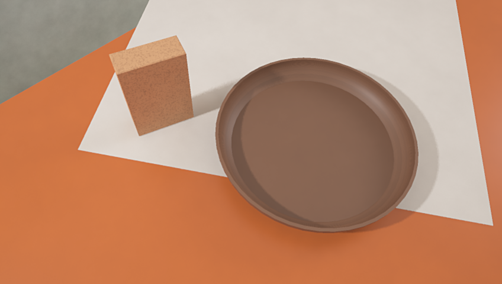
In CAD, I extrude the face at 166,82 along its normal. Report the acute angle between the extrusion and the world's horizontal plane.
0°

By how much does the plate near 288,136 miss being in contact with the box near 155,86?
1 in

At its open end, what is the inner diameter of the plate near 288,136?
7 in

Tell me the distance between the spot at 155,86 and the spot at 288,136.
5 in

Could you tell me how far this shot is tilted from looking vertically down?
31°

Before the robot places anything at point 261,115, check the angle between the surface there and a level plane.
0°

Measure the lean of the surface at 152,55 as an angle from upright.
90°

